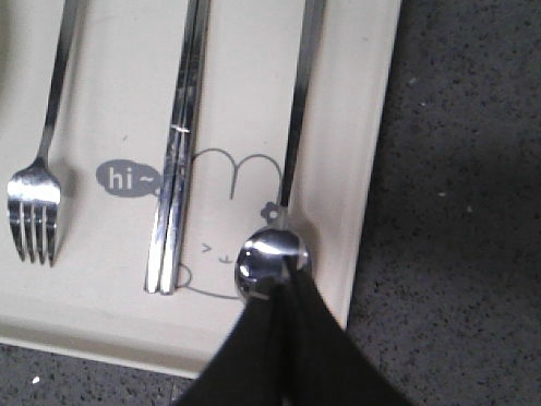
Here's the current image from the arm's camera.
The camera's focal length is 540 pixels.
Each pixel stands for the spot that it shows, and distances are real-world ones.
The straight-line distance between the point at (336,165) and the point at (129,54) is 11.3 cm.
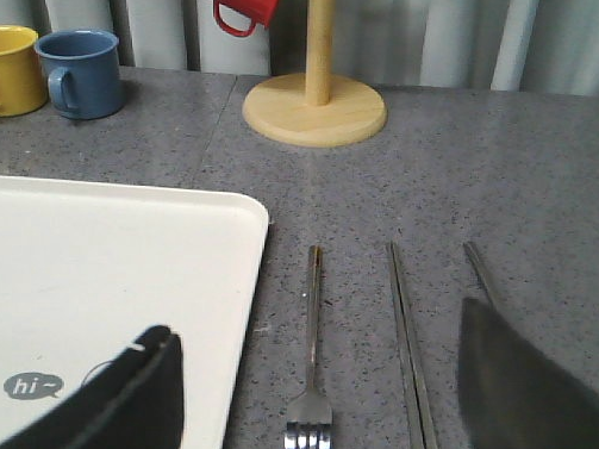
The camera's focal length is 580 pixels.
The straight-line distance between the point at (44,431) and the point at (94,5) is 68.0 cm.
